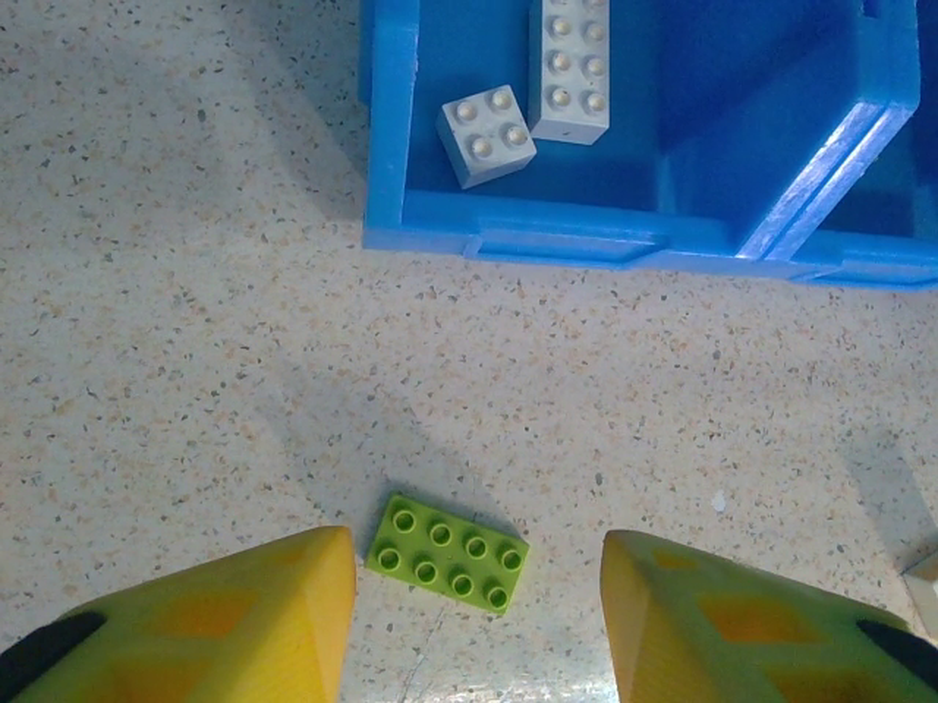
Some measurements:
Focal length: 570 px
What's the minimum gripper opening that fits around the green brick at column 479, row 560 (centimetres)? 3.1 centimeters
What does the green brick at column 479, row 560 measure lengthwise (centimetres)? 6.2 centimeters
